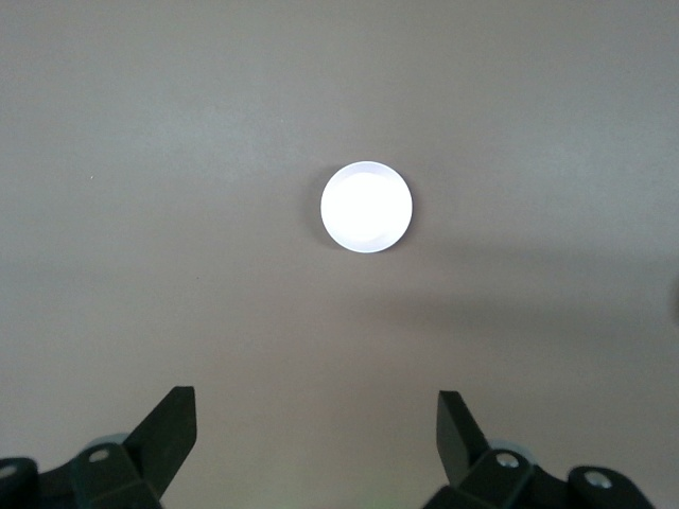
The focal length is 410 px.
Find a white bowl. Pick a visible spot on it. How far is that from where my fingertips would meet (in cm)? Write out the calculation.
Where the fingertips would meet: at (317, 414), depth: about 16.4 cm
White bowl: at (366, 207), depth: about 57.4 cm
Forward = object depth - fingertip depth = 57.4 - 16.4 = 41.0 cm
Right of the fingertips: about 4.3 cm
Down from the fingertips: about -13.4 cm
Total distance = sqrt(forward^2 + right^2 + down^2) = sqrt(41.0^2 + 4.3^2 + (-13.4)^2) = 43.3 cm
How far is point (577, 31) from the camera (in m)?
0.539
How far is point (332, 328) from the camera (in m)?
0.612
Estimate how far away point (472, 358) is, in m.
0.612
